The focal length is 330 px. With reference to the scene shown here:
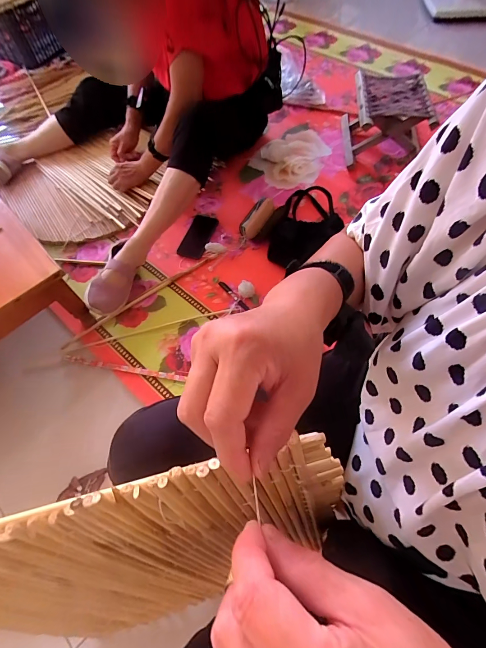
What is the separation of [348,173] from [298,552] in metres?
1.199

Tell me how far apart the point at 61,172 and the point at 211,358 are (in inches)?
47.84

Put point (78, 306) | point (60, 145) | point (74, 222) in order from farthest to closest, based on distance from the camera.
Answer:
1. point (60, 145)
2. point (74, 222)
3. point (78, 306)

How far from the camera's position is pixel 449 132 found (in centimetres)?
24.5

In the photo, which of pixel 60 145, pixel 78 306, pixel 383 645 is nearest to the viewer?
pixel 383 645

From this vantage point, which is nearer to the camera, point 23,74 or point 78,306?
point 78,306

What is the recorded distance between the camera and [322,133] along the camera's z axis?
47.56 inches

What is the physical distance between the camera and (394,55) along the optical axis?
146.7cm

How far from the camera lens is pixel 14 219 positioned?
2.527 ft

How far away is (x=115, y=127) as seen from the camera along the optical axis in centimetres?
121.0

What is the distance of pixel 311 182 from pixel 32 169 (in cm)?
94.6

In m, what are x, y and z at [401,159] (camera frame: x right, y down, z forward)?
(0.551, -0.575, 1.155)

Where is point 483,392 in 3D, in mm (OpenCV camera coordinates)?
(160, 45, 219)

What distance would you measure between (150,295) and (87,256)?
0.826 feet

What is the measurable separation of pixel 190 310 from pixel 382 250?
2.081ft

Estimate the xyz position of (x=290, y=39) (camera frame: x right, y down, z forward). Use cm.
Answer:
(17.6, -105.1, 122.5)

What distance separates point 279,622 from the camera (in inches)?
4.66

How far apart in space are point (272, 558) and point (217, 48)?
3.357 feet

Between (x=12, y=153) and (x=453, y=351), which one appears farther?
(x=12, y=153)

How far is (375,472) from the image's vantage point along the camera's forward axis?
1.139ft

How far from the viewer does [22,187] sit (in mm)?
1090

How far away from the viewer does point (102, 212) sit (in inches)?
39.68

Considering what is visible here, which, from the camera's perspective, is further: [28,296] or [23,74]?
[23,74]
